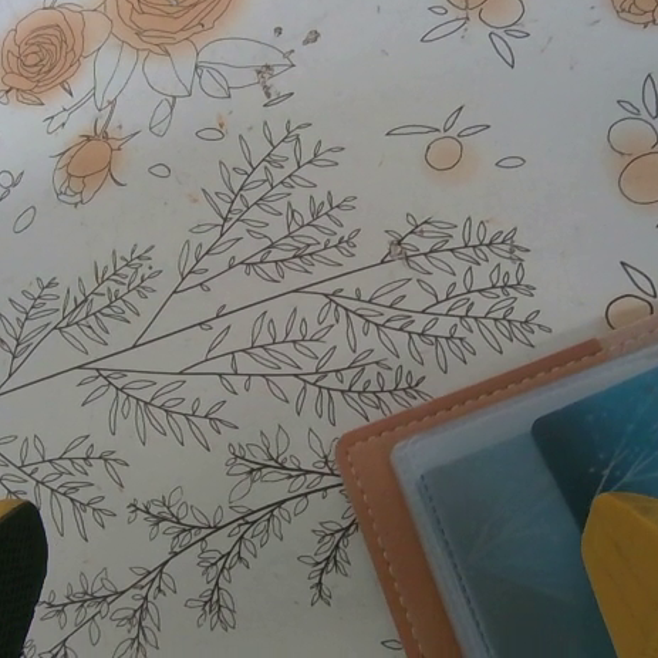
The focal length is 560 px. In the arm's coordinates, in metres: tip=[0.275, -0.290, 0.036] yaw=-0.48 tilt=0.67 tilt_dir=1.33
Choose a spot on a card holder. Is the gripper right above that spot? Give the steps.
Card holder: at (365, 448)
Going straight down, the gripper lands at: (336, 504)
Gap right in the image: about 0.007 m
Gap up in the image: about 0.013 m
Image right, in the arm's axes = (cos(yaw), sin(yaw)) = (cos(-0.48), sin(-0.48)) = (0.887, -0.462)
Image up, in the arm's axes = (-sin(yaw), cos(yaw)) = (0.462, 0.887)
Move = gap right * image right + gap up * image up = 0.007 * (0.887, -0.462) + 0.013 * (0.462, 0.887) = (0.012, 0.008) m
Goal = tip + move = (0.275, -0.290) + (0.012, 0.008) = (0.287, -0.282) m
Distance to move = sqrt(0.012^2 + 0.008^2) = 0.014 m
Lined up (within 0.02 m)? 0.014 < 0.02, so yes
